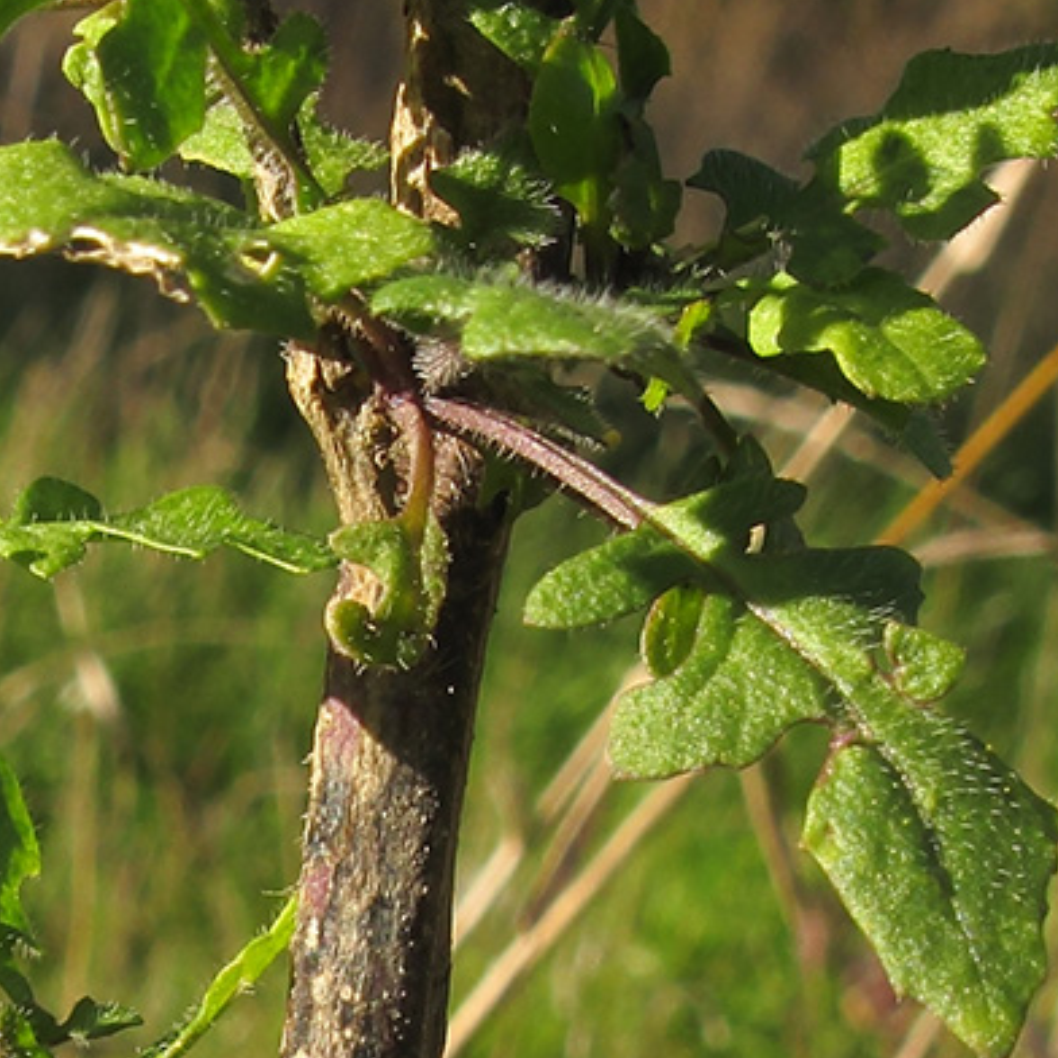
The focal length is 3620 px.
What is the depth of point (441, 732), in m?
0.231
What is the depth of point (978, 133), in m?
0.232
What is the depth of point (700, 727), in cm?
21.6
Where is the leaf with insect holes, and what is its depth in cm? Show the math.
Pixel: (878, 713)
Edge pixels: (646, 508), (1040, 978)
Apparent span = √((1040 - 646)² + (978 - 508)²) = 613 px
Physical span ≈ 3.7 cm
Distance = focal length · physical span / apparent span = 3620 · 3.7 / 613 = 21.8 cm
